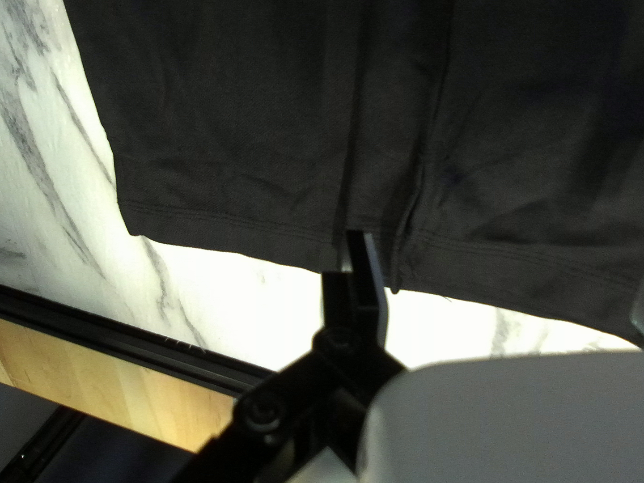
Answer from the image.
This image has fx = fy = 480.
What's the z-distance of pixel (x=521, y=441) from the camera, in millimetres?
65
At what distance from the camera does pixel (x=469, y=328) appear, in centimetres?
24
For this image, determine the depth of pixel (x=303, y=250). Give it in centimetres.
24
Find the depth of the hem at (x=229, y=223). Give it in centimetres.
24
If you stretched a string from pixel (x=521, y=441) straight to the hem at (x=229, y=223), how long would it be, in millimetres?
191
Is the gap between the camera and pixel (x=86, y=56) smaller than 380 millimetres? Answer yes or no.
yes
